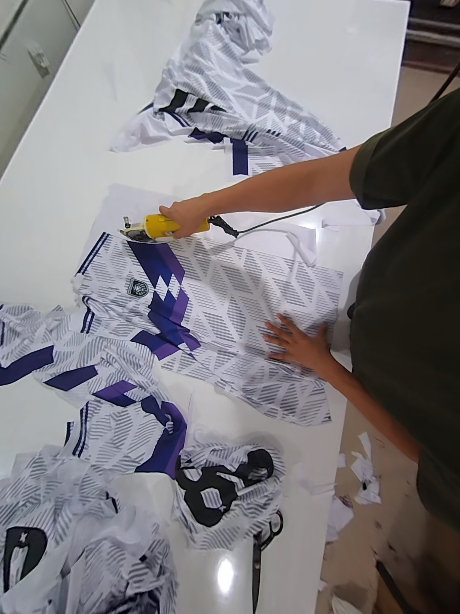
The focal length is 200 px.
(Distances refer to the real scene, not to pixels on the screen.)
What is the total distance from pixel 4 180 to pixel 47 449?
3.097ft

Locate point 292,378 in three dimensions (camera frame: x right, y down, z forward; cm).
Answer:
(16.6, 19.0, 54.5)

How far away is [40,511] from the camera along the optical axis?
455 mm

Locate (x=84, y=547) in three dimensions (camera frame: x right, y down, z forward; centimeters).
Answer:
(-31.6, 52.1, 44.4)

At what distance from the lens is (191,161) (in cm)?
68.9

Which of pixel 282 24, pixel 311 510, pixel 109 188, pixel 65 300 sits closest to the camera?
pixel 311 510

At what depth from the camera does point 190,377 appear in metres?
0.560

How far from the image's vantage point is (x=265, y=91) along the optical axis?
0.735 metres

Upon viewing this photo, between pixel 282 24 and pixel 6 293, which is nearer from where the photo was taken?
pixel 6 293

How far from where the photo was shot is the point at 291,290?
0.602 m

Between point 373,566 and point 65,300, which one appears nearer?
point 65,300

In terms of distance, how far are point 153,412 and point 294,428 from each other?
0.366 metres

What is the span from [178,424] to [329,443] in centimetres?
39.6

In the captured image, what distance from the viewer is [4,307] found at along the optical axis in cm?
61.1

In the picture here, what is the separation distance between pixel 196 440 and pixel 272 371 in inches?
10.27

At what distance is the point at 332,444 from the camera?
53.6 cm

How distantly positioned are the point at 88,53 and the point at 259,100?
0.779 meters

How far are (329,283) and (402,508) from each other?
1731 mm

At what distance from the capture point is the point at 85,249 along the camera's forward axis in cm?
64.3

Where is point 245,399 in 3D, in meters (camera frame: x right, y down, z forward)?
(0.040, 0.240, 0.534)

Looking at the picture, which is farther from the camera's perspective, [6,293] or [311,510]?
[6,293]

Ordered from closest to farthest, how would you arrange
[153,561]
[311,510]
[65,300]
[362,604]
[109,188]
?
[153,561] → [311,510] → [65,300] → [109,188] → [362,604]

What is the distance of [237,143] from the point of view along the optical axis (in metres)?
0.684
